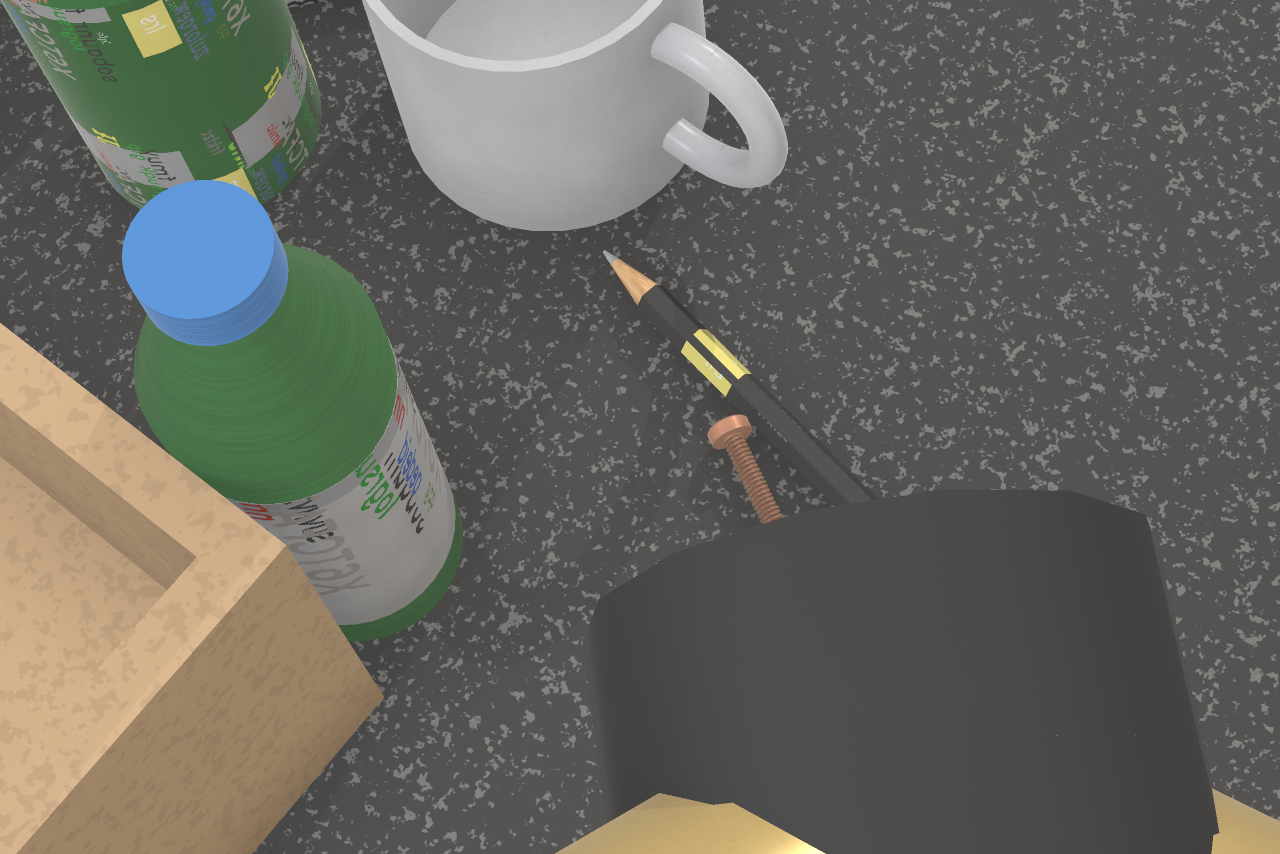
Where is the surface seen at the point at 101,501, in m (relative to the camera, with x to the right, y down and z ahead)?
(-0.123, 0.017, 0.539)

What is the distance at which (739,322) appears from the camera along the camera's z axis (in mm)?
636

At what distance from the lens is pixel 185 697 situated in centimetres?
49.7

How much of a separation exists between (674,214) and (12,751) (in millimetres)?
226

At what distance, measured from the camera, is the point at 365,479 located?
52.3cm

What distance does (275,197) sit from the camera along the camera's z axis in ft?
2.167

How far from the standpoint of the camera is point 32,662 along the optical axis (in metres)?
0.611

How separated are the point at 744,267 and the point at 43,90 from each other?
8.28 inches

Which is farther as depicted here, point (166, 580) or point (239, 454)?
point (166, 580)

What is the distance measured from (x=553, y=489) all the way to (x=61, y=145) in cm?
17.9

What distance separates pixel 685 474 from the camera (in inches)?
24.45

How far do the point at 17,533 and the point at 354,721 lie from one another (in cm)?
10.7

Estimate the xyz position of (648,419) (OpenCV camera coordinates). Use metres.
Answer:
(0.002, -0.002, 0.628)

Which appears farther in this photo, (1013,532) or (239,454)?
(239,454)

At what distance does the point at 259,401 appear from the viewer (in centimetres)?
48.2

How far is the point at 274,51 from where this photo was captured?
0.611 metres

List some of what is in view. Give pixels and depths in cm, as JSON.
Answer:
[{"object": "pencil", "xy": [742, 388], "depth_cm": 61.9}, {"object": "bottle", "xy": [290, 403], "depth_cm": 48.6}]

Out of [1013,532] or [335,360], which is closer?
[1013,532]
